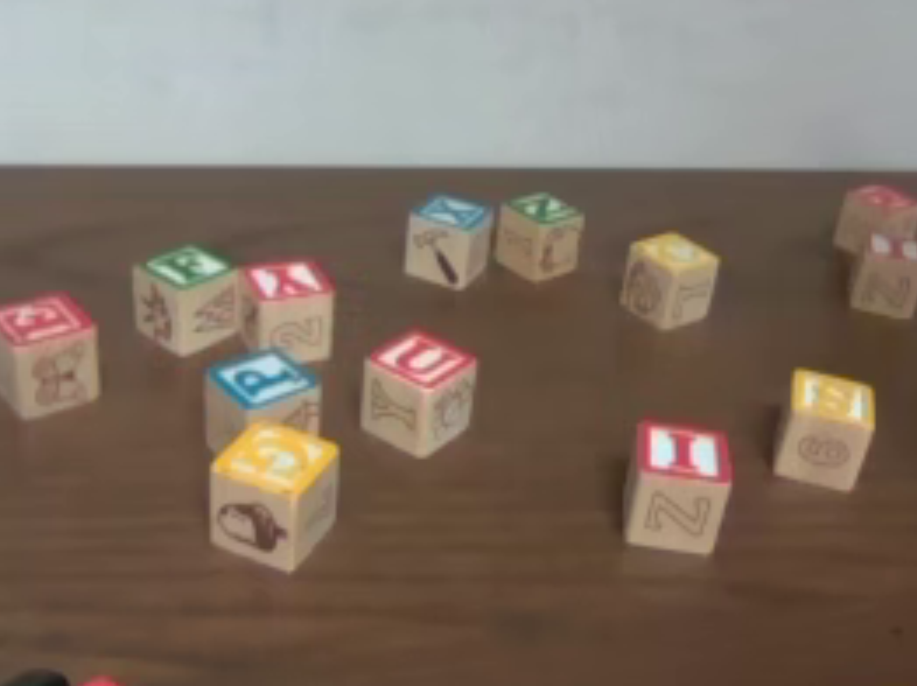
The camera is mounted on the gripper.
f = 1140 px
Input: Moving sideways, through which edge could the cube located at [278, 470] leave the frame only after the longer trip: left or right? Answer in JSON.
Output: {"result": "right"}
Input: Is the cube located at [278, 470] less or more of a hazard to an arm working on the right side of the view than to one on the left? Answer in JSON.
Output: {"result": "less"}
